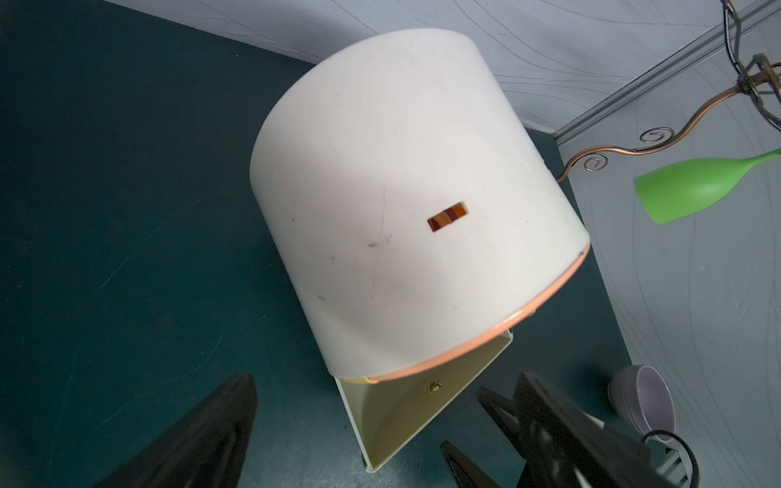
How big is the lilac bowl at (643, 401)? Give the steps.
Real span ≈ 10.9 cm
Opposite edges: (610, 402), (671, 397)
Span in the image = √((671 − 610)² + (402 − 397)²) = 61 px
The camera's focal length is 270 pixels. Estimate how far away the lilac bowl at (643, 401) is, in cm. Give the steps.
Distance from the camera = focal length × real span ÷ span in the image = 270 × 10.9 ÷ 61 = 48.2 cm
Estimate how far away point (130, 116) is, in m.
0.297
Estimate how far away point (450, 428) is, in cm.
36.2
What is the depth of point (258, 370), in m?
0.285
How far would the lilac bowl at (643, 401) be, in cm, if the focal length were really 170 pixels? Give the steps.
Distance from the camera = focal length × real span ÷ span in the image = 170 × 10.9 ÷ 61 = 30.4 cm
